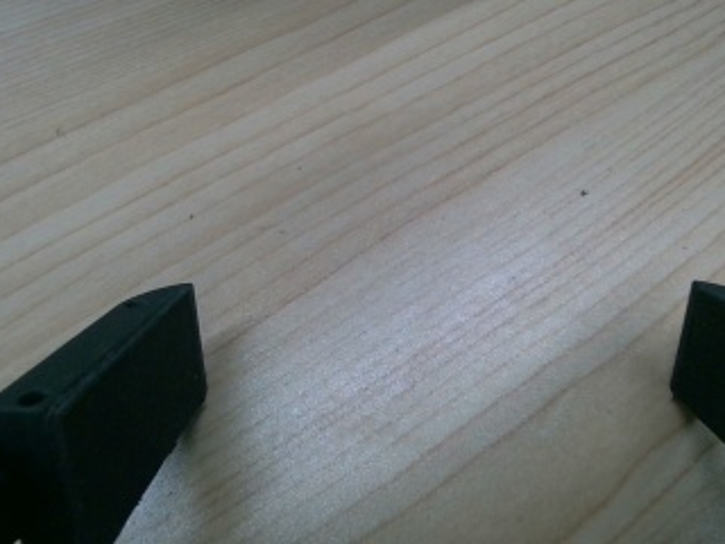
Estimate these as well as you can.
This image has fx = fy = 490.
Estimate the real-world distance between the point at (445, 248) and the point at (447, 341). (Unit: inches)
0.9 inches

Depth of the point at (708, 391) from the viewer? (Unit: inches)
3.1 inches

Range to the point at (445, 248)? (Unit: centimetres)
11.6 centimetres

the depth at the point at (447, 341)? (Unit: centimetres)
10.5 centimetres

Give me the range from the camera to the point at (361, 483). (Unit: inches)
3.6 inches

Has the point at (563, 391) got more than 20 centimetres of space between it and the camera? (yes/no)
No

